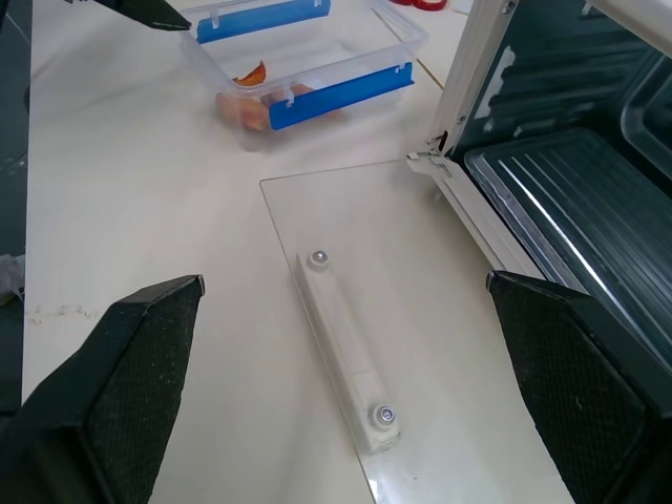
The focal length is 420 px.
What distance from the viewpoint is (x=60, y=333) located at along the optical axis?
0.794ft

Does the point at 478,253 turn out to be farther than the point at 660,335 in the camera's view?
Yes

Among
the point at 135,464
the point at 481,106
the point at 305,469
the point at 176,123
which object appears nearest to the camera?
the point at 135,464

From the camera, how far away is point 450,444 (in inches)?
8.74

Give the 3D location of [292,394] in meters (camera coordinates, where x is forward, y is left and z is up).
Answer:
(0.233, 0.021, -0.080)

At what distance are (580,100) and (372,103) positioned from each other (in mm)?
178

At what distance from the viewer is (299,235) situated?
30.0 cm

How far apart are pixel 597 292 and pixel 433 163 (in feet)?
0.46

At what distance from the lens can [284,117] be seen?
31.9 centimetres

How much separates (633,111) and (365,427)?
334mm

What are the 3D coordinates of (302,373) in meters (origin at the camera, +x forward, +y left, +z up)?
(0.240, 0.016, -0.070)

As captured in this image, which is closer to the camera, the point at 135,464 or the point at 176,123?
the point at 135,464

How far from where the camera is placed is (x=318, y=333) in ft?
0.80

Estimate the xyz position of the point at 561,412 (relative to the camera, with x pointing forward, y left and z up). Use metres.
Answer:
(0.073, -0.041, -0.029)

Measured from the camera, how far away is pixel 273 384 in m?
0.23

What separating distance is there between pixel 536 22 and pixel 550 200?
117mm

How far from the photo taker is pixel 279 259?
286 mm

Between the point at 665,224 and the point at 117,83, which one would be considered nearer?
the point at 665,224

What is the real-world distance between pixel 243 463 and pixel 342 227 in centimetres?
16.8

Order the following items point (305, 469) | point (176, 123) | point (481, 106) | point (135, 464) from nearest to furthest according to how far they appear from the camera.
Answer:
1. point (135, 464)
2. point (305, 469)
3. point (481, 106)
4. point (176, 123)

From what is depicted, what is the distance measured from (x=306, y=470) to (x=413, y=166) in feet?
0.71

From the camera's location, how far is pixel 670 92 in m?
0.32

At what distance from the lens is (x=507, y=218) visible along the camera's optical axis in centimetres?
28.0
